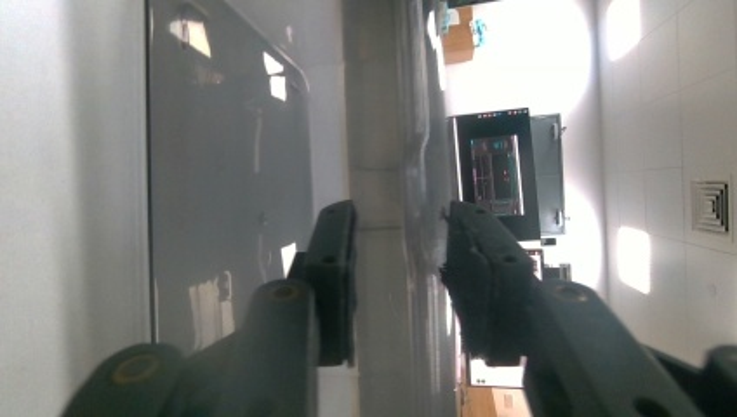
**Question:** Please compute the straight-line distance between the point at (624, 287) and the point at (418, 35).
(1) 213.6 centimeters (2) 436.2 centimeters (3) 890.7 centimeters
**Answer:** 2

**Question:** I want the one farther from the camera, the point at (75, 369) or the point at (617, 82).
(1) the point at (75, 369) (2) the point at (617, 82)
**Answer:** 2

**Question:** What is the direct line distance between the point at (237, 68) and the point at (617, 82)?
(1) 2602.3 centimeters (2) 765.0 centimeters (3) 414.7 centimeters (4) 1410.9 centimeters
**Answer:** 3

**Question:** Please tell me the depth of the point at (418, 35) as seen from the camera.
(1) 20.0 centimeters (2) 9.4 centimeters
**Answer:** 2

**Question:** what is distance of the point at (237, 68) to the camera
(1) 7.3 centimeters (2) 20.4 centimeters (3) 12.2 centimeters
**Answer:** 2

